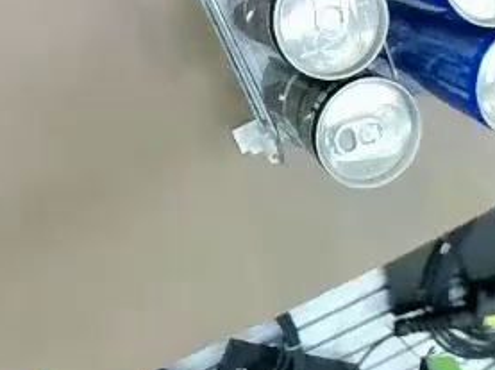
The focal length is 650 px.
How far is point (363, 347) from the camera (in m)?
0.67
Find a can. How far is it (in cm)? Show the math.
Position in the image: (360, 124)
Opposite edges: (332, 175), (345, 81)
Span in pixels = √((345 - 332)² + (175 - 81)²) = 95 px
True span ≈ 4.4 cm
Depth = focal length × true span / span in pixels = 650 × 4.4 / 95 = 30.1 cm
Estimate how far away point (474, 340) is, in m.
0.67
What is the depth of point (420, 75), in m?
0.33
